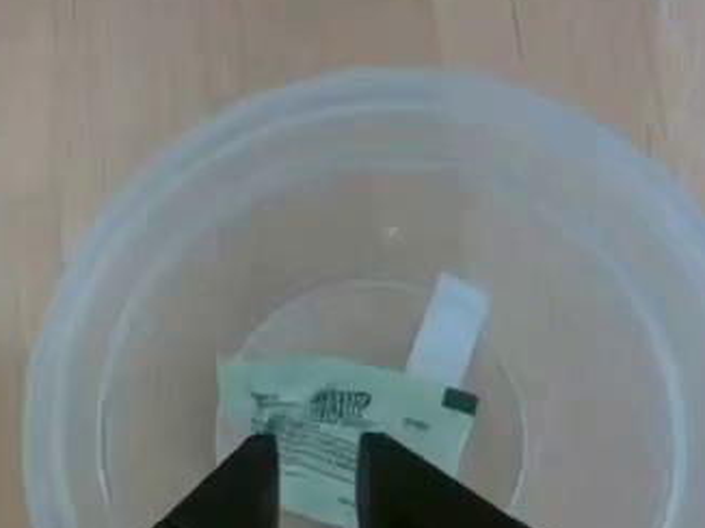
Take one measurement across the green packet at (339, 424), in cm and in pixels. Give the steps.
Physical span ≈ 3.4 cm
Opposite edges: (319, 520), (352, 363)
Apparent span = √((352 − 319)² + (520 − 363)²) = 160 px
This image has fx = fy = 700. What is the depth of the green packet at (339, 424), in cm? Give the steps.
Depth = focal length × physical span / apparent span = 700 × 3.4 / 160 = 14.9 cm
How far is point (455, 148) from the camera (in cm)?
11.5
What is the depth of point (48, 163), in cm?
17.5
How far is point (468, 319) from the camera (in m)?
0.149
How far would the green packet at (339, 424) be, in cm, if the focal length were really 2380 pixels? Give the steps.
Depth = focal length × physical span / apparent span = 2380 × 3.4 / 160 = 50.6 cm
